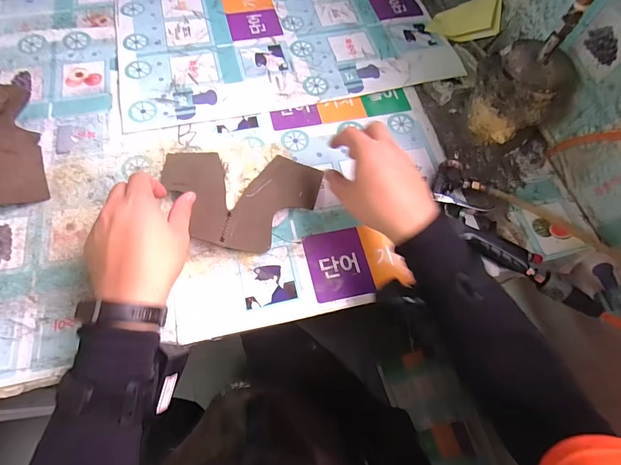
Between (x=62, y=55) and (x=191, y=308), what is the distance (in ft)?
1.520

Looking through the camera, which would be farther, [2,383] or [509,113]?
[509,113]

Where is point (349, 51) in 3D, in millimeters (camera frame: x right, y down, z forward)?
(65, -297, 565)

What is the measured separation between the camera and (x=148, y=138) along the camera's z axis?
0.477m

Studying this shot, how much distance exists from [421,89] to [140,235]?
1.511ft

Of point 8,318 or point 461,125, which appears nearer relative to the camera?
point 8,318

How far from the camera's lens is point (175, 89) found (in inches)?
20.16

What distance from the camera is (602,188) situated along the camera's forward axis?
1.430 feet

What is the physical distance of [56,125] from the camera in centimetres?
47.9

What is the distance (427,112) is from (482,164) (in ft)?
0.378

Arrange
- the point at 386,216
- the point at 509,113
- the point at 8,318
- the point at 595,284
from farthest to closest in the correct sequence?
the point at 595,284 > the point at 509,113 > the point at 8,318 > the point at 386,216

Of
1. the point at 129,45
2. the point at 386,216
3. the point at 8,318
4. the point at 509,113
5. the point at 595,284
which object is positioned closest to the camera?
the point at 386,216

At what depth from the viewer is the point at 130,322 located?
0.273 metres

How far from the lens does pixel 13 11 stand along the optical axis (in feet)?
1.901

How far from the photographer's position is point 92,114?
1.603 feet

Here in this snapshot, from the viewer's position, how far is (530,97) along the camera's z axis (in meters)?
0.401

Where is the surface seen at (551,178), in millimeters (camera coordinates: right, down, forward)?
(340, -76, 486)

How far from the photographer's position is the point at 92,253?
304mm

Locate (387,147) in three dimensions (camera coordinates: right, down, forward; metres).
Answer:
(0.077, -0.086, 0.347)

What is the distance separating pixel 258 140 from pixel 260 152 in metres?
0.026

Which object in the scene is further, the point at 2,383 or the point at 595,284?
the point at 595,284

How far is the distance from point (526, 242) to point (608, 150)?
147mm

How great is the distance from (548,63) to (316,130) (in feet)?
0.946
